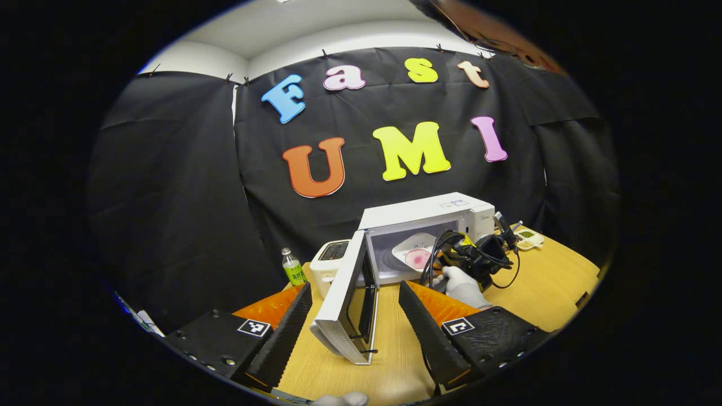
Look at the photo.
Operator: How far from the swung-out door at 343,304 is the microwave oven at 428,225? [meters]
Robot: 0.343 meters
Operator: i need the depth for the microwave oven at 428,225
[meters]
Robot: 0.456 meters
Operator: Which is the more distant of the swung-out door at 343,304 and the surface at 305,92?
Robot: the surface at 305,92
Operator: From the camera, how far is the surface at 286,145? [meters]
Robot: 0.784 meters
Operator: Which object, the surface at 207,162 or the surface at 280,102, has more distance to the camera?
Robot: the surface at 280,102
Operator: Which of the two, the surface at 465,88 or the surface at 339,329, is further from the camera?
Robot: the surface at 465,88
